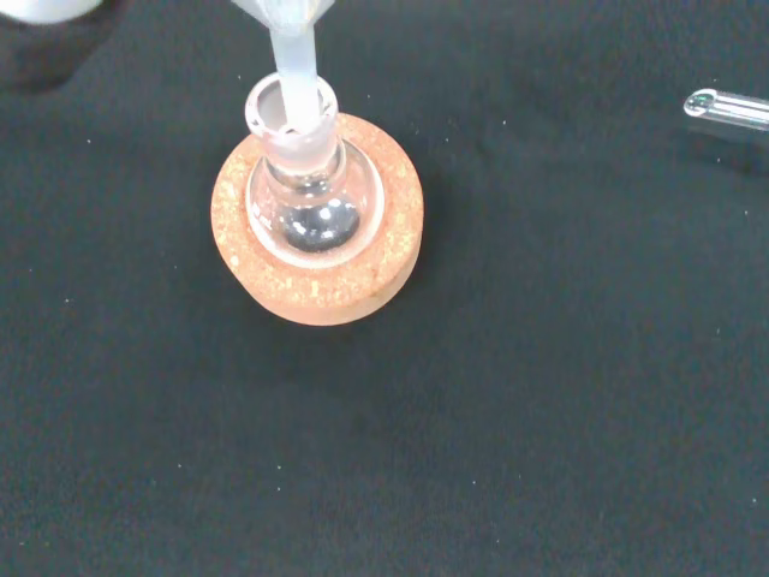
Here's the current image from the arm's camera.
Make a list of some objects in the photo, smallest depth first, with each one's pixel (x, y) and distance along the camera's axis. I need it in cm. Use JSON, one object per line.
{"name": "clear glass tube", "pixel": [315, 200], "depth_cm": 24.8}
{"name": "cork ring stand", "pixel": [352, 290], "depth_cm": 26.2}
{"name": "clear glass tube", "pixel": [752, 113], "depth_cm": 30.4}

